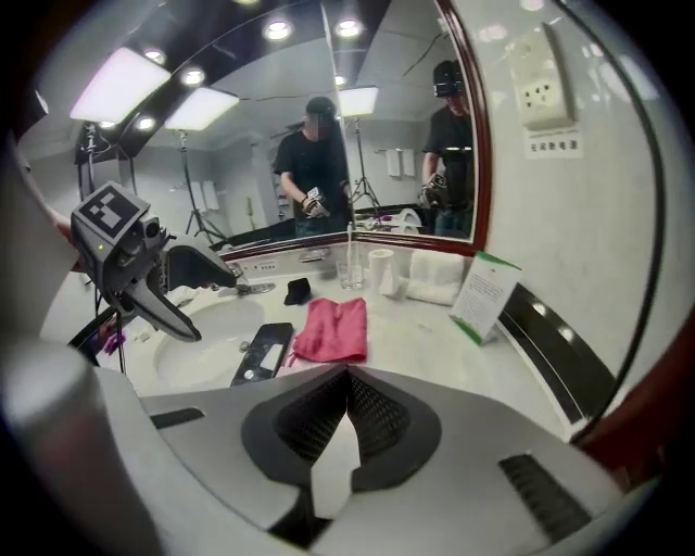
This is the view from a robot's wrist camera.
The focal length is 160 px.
> If you stretched a string from point <467, 345> straight to point <361, 305>, how long would it be in centimeters?
22.5
> Along the viewing direction, how far away is the pink cloth in centimeters? If something is missing from the image, reply "NOT_FOUND".
31.2
> distance from camera to point <342, 256> in centimeters?
57.5
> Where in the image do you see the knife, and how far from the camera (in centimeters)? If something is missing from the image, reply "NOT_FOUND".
NOT_FOUND
